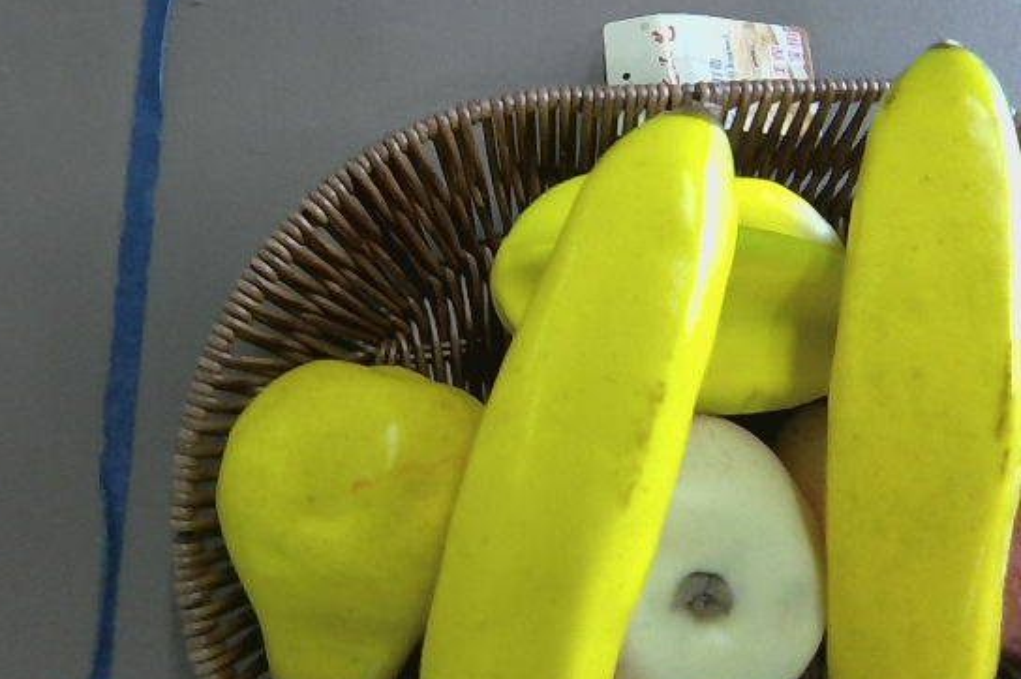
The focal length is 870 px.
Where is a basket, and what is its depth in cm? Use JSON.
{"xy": [372, 276], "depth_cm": 25.9}
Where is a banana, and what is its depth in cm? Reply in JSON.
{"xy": [577, 454], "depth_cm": 16.9}
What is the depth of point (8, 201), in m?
0.278
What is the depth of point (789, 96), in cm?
25.2
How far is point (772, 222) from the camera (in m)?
0.225
